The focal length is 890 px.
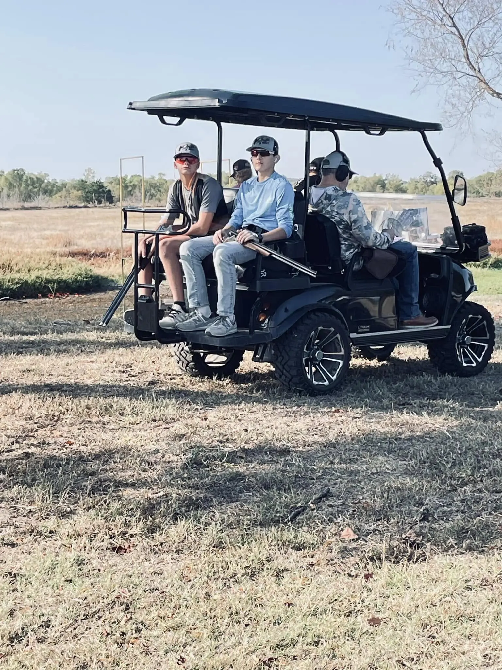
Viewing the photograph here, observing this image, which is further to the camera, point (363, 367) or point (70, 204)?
point (70, 204)

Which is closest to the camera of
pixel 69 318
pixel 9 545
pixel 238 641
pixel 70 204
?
pixel 238 641

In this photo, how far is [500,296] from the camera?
15.3m

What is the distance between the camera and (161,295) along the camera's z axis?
7.99m

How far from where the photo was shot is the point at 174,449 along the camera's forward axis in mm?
5266

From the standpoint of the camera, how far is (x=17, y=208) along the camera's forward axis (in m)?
40.5

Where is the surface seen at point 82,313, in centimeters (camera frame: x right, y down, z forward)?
(-244, -31, 1298)

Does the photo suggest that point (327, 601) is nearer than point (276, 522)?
Yes

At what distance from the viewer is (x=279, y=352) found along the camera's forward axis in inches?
264

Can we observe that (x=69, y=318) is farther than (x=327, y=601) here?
Yes

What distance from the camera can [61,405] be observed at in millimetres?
6336

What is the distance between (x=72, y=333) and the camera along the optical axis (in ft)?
33.0

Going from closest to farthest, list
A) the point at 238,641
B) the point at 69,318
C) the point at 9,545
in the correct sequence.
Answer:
the point at 238,641
the point at 9,545
the point at 69,318

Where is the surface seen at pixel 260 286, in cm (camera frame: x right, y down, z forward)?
(7, -35, 641)

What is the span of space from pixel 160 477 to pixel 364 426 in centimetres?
169

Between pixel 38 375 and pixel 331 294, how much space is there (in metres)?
2.55

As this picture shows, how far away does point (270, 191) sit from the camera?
258 inches

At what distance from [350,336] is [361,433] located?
56.9 inches

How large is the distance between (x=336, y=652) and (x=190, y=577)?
76 centimetres

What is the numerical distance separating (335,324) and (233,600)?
3.70 metres

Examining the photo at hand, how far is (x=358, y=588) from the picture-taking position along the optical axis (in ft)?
11.4

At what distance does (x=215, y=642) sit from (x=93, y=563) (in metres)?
0.81

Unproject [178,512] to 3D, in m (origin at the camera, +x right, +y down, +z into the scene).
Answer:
(-0.34, 0.84, 4.24)
